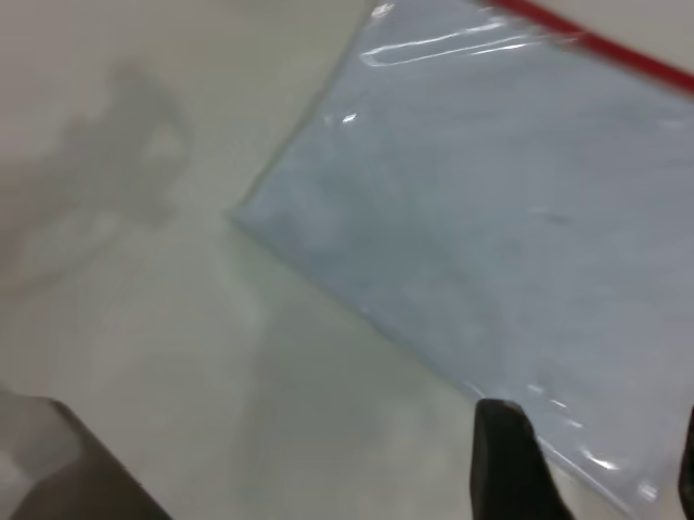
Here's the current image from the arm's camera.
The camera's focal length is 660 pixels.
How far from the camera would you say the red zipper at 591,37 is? Depth: 0.415 meters.
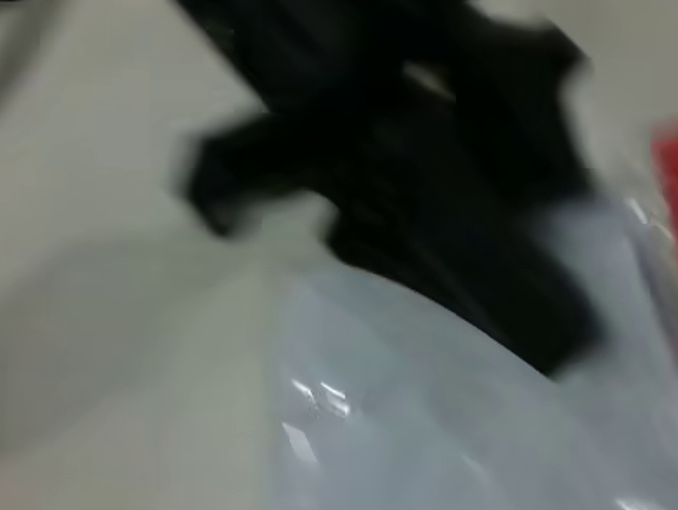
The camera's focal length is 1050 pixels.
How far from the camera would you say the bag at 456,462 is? Depth: 0.396 meters.
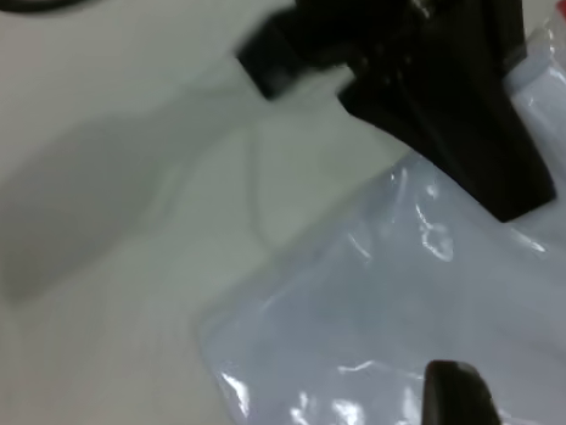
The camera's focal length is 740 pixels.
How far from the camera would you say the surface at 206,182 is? Depth: 0.455 meters.
